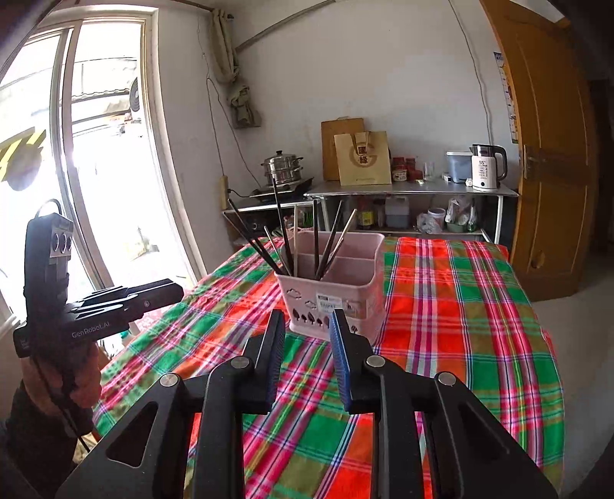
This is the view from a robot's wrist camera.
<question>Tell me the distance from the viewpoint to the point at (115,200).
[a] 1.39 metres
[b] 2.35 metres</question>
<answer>b</answer>
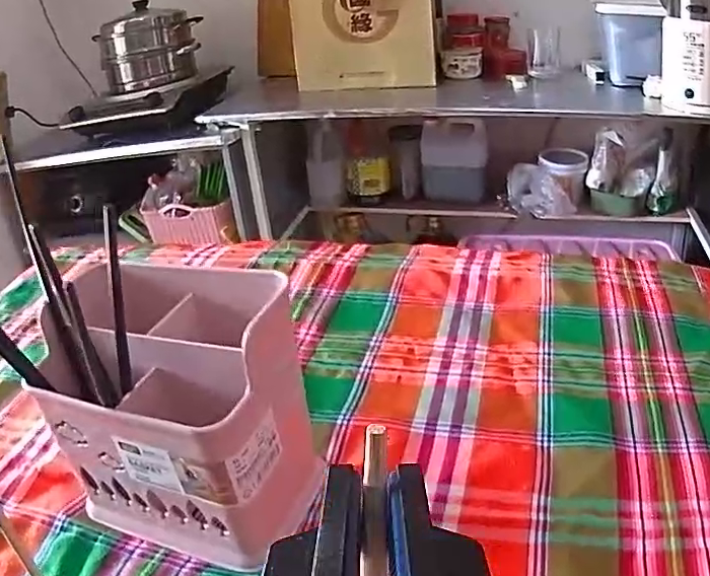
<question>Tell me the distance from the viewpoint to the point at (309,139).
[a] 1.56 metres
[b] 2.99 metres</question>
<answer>a</answer>
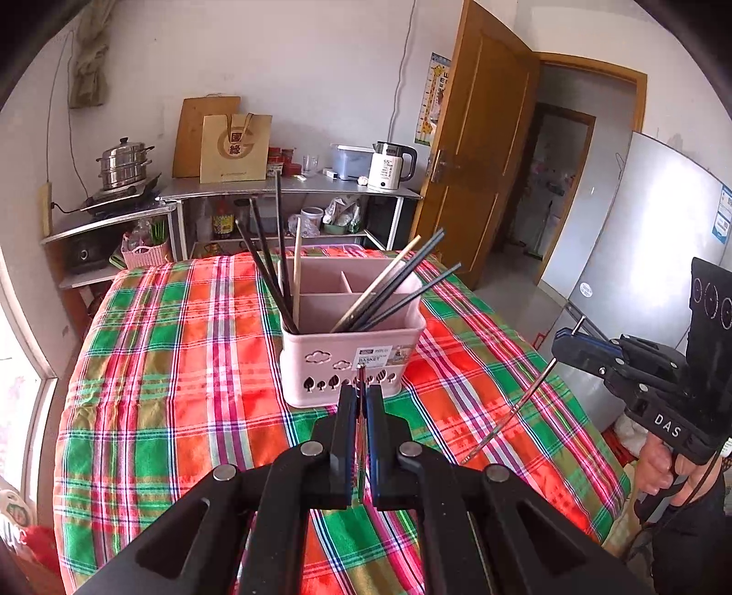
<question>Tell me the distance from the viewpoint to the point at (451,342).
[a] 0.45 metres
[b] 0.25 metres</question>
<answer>a</answer>
